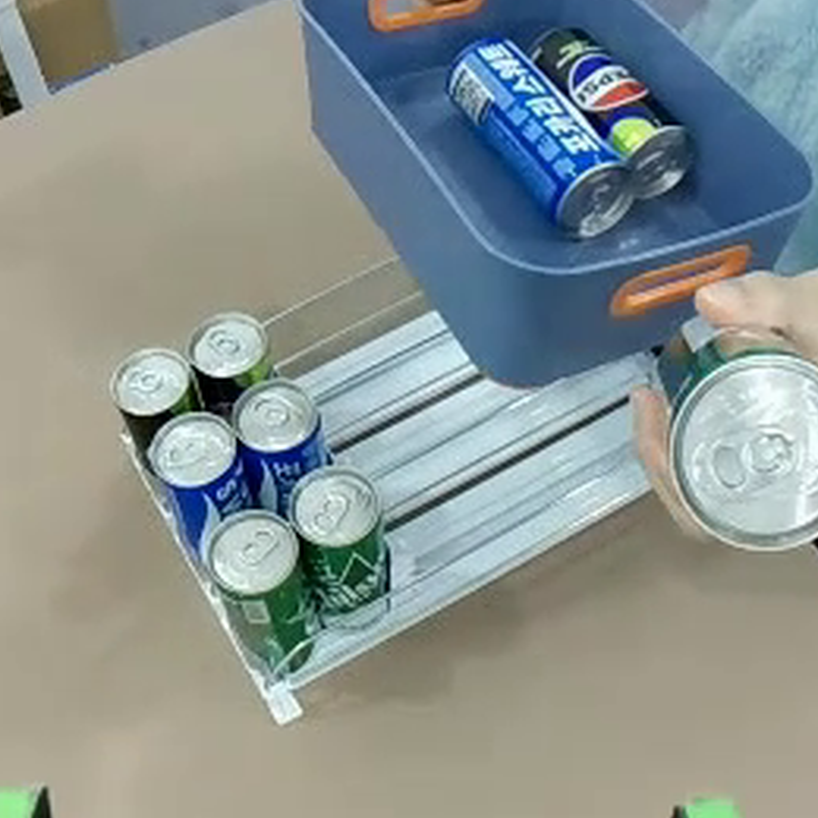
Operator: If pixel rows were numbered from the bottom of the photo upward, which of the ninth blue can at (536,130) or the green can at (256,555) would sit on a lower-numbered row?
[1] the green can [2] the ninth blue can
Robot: [1]
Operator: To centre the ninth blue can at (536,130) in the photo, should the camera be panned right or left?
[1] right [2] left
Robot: [1]
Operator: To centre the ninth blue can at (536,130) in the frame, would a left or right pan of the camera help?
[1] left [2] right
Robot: [2]
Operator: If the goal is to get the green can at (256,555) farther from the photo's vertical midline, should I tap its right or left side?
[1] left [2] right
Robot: [2]
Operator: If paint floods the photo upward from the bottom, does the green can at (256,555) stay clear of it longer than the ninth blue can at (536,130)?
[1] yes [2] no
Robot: [2]
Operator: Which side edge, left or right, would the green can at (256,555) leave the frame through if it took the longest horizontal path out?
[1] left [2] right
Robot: [2]
